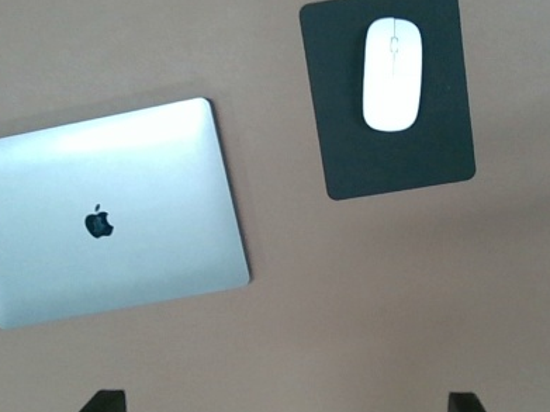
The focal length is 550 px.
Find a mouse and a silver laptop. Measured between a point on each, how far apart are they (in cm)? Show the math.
Mouse: pixel (393, 52), depth ≈ 54.9 cm
Silver laptop: pixel (106, 214), depth ≈ 60.1 cm
Gap across the image ≈ 35.0 cm
Depth gap = 60.1 - 54.9 = 5.2 cm
Total distance = √(gap across the image² + depth gap²) = √(35.0² + 5.2²) = 35.4 cm
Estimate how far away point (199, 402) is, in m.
0.659
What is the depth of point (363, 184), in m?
0.603
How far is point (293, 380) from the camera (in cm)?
65.3
